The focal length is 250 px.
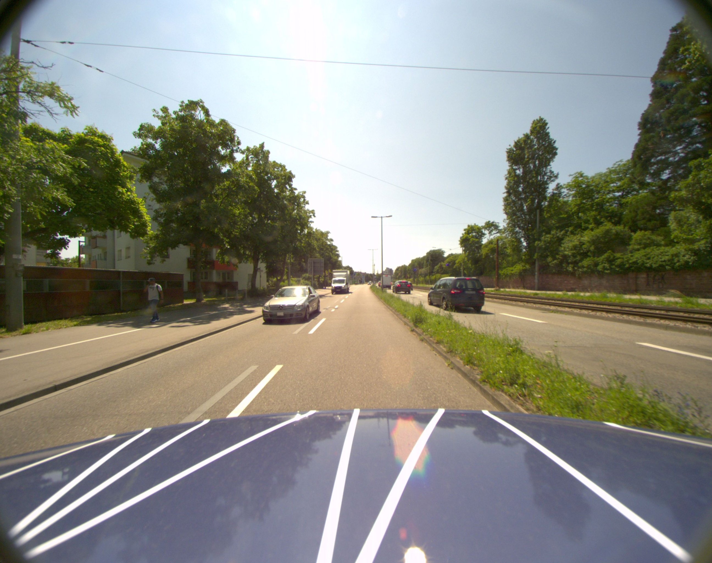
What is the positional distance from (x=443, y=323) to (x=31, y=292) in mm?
15812

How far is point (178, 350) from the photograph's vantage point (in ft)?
20.6

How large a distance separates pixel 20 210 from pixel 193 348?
579cm

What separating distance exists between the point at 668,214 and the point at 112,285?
42.2 meters

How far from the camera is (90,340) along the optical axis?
7.11 m

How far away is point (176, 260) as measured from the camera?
27858mm

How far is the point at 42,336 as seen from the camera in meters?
7.49

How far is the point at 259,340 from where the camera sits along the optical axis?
24.2 ft

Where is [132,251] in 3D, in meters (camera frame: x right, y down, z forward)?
(-22.98, -3.29, 25.54)

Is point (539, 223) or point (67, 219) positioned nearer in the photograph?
point (67, 219)

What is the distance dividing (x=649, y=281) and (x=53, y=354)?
33.1 m

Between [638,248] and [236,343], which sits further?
[638,248]

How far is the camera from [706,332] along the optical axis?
7.76 m

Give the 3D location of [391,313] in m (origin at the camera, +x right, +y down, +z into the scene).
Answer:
(1.73, 1.48, 12.78)

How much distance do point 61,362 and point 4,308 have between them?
24.9ft

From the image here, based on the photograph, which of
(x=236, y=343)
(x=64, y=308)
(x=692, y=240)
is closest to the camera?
(x=236, y=343)

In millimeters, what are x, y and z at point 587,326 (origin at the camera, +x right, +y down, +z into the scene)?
(8858, 1643, 9616)

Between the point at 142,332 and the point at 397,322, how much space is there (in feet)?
29.3

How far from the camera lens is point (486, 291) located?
38.9ft

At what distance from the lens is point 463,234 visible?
5259 cm

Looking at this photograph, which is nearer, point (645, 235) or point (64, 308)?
point (64, 308)

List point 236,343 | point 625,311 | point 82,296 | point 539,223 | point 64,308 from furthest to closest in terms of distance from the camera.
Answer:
point 539,223
point 625,311
point 82,296
point 64,308
point 236,343

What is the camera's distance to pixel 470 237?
49.8 metres
